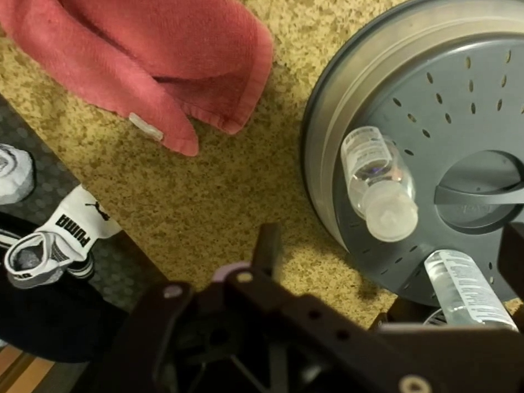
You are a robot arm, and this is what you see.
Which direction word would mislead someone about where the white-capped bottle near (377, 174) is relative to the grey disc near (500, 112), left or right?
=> right
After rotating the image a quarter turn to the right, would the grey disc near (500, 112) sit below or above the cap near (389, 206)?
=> below
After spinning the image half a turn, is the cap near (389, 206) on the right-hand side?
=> no
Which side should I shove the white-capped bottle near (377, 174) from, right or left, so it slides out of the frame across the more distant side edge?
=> right
